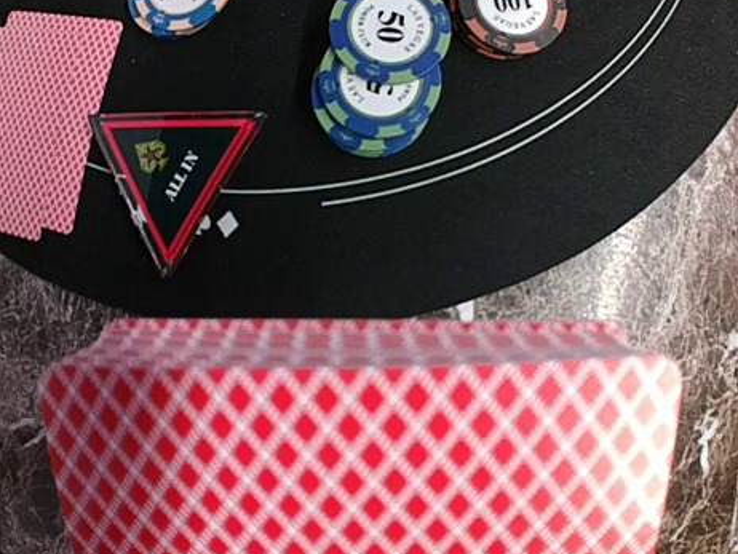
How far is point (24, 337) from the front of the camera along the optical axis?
204 mm

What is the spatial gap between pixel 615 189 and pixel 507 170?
0.043 m

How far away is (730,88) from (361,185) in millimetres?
157

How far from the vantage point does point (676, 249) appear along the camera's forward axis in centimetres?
19.2

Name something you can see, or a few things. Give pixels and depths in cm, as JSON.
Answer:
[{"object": "triangle token", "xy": [178, 178], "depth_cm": 18.8}, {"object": "card deck", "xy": [357, 482], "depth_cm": 4.7}]

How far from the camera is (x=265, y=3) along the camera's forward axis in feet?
0.601

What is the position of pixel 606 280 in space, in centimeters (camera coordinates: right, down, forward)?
(9.0, 0.2, 19.5)

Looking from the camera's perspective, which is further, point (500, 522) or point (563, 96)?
point (563, 96)

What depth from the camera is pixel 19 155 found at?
0.192 metres

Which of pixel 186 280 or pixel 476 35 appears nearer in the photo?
pixel 476 35

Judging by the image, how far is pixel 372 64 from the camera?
165 mm

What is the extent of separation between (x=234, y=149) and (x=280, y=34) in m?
0.046

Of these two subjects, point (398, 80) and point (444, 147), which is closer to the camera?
point (398, 80)

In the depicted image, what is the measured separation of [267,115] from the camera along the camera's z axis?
0.188 metres

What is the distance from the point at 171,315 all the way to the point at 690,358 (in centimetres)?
20.7

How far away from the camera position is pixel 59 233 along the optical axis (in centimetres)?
19.6

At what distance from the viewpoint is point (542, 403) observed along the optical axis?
0.045 m

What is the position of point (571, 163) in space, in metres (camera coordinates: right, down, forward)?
(0.074, -0.041, 0.187)
